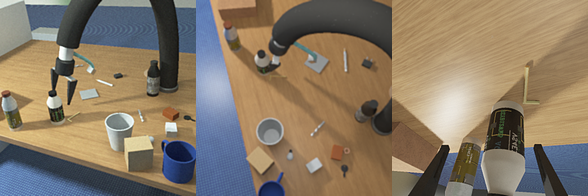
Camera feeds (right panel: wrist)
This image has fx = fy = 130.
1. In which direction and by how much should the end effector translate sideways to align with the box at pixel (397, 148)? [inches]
8.5 in to the left.
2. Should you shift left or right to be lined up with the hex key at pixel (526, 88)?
Right.
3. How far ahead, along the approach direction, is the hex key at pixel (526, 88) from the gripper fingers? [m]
About 0.063 m.
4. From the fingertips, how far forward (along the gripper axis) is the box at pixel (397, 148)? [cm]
About 8.9 cm.
